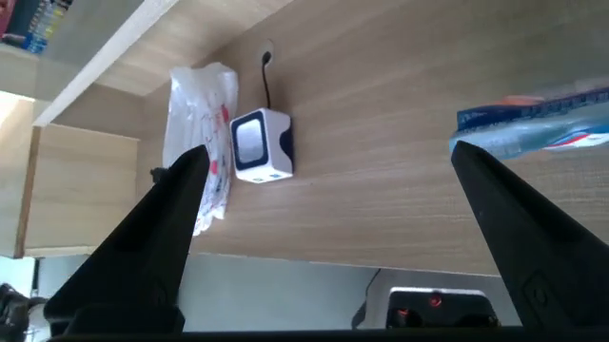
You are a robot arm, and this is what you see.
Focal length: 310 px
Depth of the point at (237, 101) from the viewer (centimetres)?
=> ~67.0cm
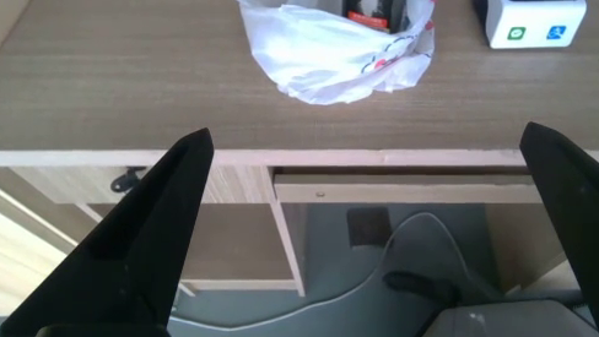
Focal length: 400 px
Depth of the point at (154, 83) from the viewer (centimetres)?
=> ~45.7cm
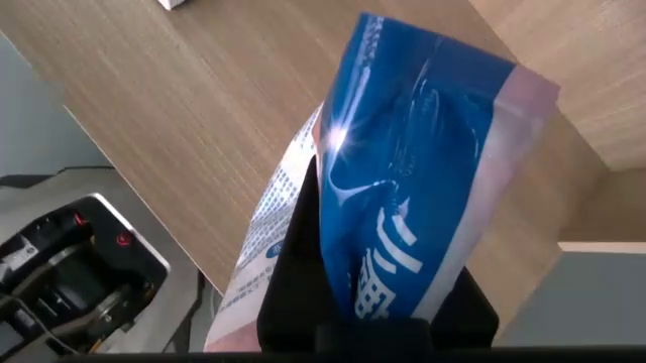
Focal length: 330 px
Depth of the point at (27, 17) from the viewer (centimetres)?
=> ~33.2cm
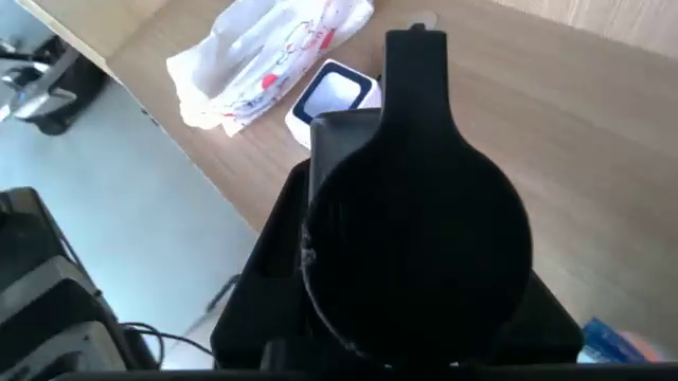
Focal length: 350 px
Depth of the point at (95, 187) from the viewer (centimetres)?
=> ~163.8cm
